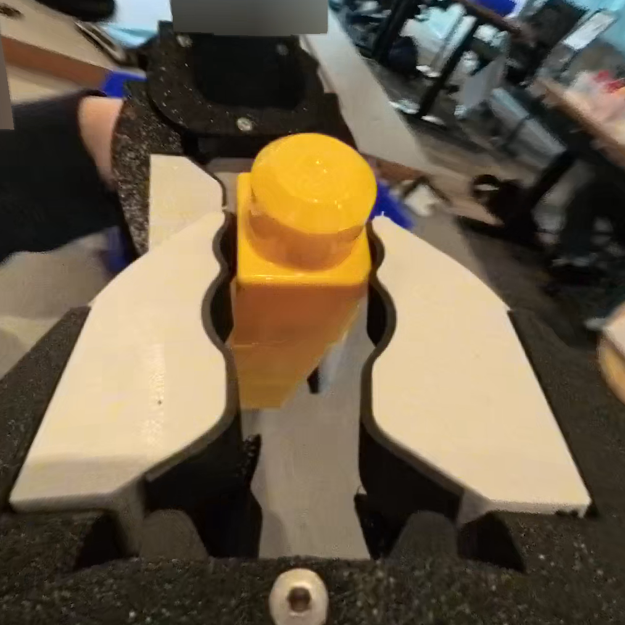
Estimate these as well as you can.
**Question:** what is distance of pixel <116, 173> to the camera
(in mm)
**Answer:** 171 mm

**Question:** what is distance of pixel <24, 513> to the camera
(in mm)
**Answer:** 62 mm

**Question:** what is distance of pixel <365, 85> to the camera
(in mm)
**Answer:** 1053 mm

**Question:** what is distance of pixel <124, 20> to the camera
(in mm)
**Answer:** 742 mm

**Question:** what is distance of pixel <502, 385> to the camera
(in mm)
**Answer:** 79 mm

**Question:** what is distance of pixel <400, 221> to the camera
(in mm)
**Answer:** 537 mm

